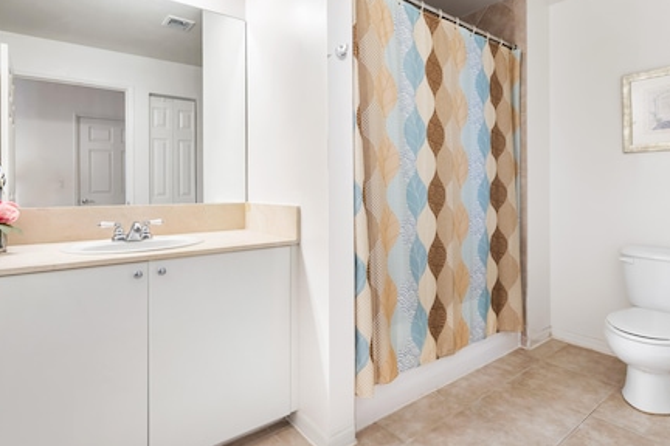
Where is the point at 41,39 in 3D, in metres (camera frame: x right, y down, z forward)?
(-1.23, -0.78, 1.66)

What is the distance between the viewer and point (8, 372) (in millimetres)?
1239

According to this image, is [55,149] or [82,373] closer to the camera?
[82,373]

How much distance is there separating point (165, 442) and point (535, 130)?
259 cm

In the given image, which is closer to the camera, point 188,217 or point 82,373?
point 82,373

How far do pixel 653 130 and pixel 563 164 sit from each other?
541 mm

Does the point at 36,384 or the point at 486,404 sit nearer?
the point at 36,384

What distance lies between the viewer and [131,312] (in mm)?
1406

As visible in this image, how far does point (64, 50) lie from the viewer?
5.62ft

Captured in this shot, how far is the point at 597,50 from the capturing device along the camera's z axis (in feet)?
7.65

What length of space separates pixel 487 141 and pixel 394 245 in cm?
96

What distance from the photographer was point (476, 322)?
2.28 m

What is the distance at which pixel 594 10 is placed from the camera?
91.2 inches

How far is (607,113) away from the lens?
2.33 m

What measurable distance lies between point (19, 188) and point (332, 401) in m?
1.54

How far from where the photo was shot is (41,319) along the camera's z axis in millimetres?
1268

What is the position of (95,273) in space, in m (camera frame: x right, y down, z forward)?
(-0.76, 0.15, 1.34)

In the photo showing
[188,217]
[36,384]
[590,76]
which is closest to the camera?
[36,384]

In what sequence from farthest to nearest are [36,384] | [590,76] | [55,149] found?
[590,76] → [55,149] → [36,384]

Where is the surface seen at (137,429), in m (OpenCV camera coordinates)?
(-0.66, 0.69, 1.46)

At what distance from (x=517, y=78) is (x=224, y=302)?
2208 millimetres

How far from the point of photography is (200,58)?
201cm

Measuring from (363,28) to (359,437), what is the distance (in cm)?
178
